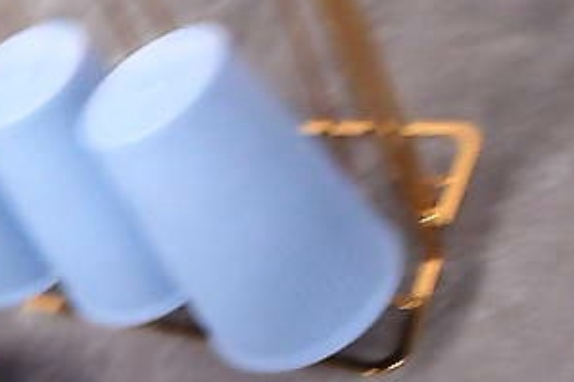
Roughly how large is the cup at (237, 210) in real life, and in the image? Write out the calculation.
Physical size ≈ 12.4 cm
Edges: (115, 67), (348, 340)
Size in the image = √((348 - 115)² + (340 - 67)²) = 359 px
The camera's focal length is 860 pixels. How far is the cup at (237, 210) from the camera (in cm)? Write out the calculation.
Distance from the camera = focal length × physical size / size in the image = 860 × 12.4 / 359 = 29.7 cm
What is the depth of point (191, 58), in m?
0.272
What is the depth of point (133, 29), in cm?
56.4
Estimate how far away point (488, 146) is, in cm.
38.3
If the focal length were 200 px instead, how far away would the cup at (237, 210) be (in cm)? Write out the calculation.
Distance from the camera = focal length × physical size / size in the image = 200 × 12.4 / 359 = 6.9 cm
